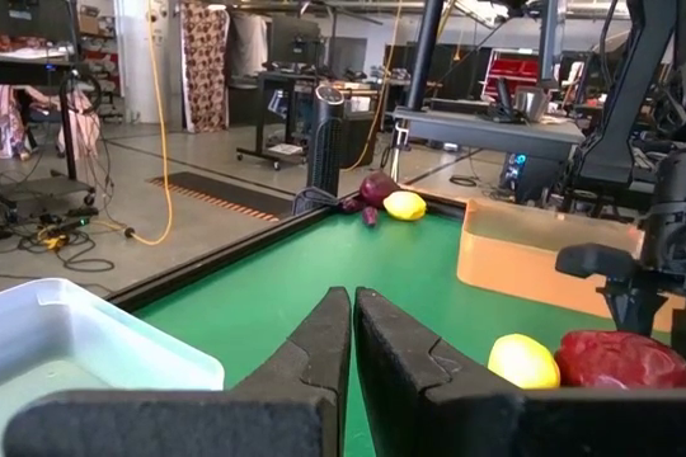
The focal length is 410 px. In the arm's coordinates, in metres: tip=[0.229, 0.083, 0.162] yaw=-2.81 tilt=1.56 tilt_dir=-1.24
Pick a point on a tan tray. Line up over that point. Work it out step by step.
Tan tray: at (510, 255)
Where the gripper would land: below the picture
Offset right in the picture ≈ 0.236 m
Offset up in the picture ≈ 0.361 m
Picture right, in the arm's axes = (cos(yaw), sin(yaw)) = (cos(-2.81), sin(-2.81)) = (-0.946, -0.326)
Picture up, in the arm's axes = (-sin(yaw), cos(yaw)) = (0.326, -0.946)
Move = offset right · picture right + offset up · picture up = 0.236 · (-0.946, -0.326) + 0.361 · (0.326, -0.946) = (-0.106, -0.418) m
New position = tip + move = (0.229, 0.083) + (-0.106, -0.418) = (0.123, -0.335) m
Length of the move = √((-0.106)² + (-0.418)²) = 0.431 m
Lined up before the move (within 0.02 m)? 0.431 ≥ 0.02, so no
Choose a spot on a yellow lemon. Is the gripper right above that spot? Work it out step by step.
Yellow lemon: at (521, 359)
Where the gripper would land: below the picture
Offset right in the picture ≈ 0.159 m
Offset up in the picture ≈ 0.162 m
Picture right, in the arm's axes = (cos(yaw), sin(yaw)) = (cos(-2.81), sin(-2.81)) = (-0.946, -0.326)
Picture up, in the arm's axes = (-sin(yaw), cos(yaw)) = (0.326, -0.946)
Move = offset right · picture right + offset up · picture up = 0.159 · (-0.946, -0.326) + 0.162 · (0.326, -0.946) = (-0.098, -0.205) m
New position = tip + move = (0.229, 0.083) + (-0.098, -0.205) = (0.131, -0.122) m
Length of the move = √((-0.098)² + (-0.205)²) = 0.227 m
Lined up (within 0.02 m)? 0.227 ≥ 0.02, so no
